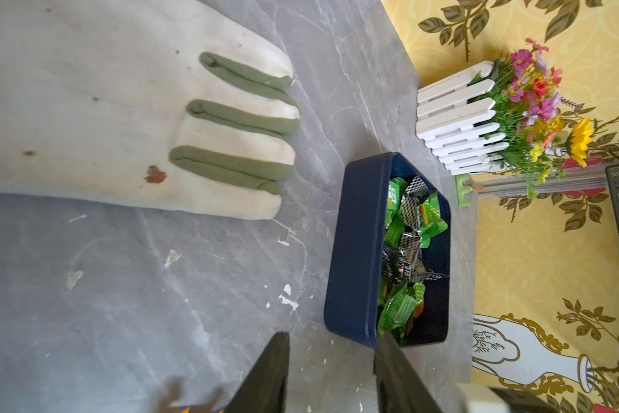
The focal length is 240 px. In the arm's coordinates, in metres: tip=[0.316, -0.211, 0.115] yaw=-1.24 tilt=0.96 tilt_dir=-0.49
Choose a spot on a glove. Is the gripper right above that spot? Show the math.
Glove: pixel (94, 93)
Spot straight below the gripper: (215, 299)
Error right in the image ≈ -0.072 m
Error up in the image ≈ 0.110 m
Image right, in the arm's axes = (cos(yaw), sin(yaw)) = (cos(-1.24), sin(-1.24)) = (0.325, -0.946)
Image up, in the arm's axes = (-sin(yaw), cos(yaw)) = (0.946, 0.325)
Move = error right * image right + error up * image up = -0.072 * (0.325, -0.946) + 0.110 * (0.946, 0.325) = (0.081, 0.104) m
New position = tip + move = (0.316, -0.211) + (0.081, 0.104) = (0.397, -0.107) m
Distance to move = sqrt(0.081^2 + 0.104^2) = 0.132 m
Lined up (within 0.02 m)? 0.132 >= 0.02, so no
